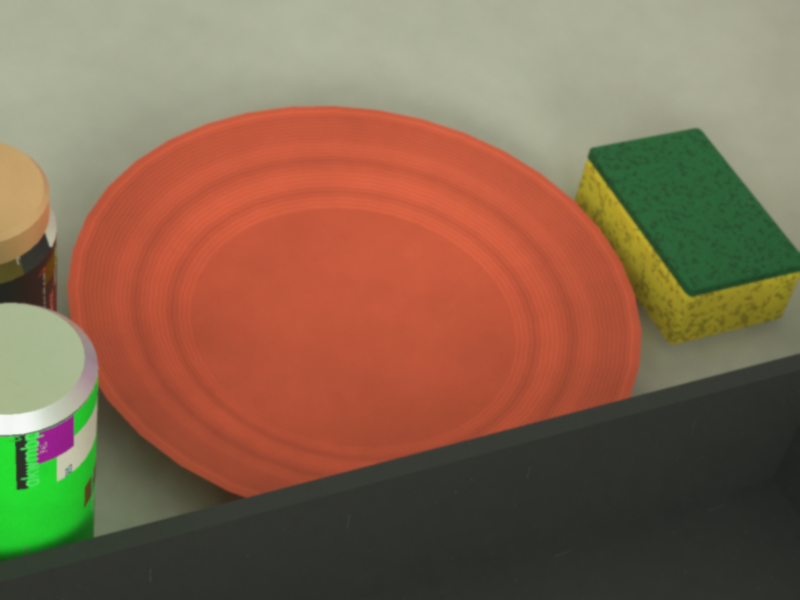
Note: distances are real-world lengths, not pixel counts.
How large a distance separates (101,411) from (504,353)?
172mm

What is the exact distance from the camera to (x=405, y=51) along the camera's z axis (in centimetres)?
85.8

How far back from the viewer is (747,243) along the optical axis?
736mm

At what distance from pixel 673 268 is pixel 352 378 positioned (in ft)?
0.48

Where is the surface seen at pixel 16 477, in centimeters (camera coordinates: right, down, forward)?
(-11.5, 5.3, 50.4)

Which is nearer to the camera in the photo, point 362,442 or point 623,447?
point 623,447

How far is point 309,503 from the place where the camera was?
558 millimetres

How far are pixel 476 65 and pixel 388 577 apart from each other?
0.33 metres

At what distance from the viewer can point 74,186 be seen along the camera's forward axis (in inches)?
29.66

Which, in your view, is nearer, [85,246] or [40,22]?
[85,246]

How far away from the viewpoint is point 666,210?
2.439ft

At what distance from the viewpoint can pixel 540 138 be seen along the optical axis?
82.5 centimetres

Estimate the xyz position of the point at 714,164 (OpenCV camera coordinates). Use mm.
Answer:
(145, -62, 771)

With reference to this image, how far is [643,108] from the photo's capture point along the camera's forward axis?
33.62 inches

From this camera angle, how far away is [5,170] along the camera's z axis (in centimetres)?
60.4

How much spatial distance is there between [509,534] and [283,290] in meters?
0.16

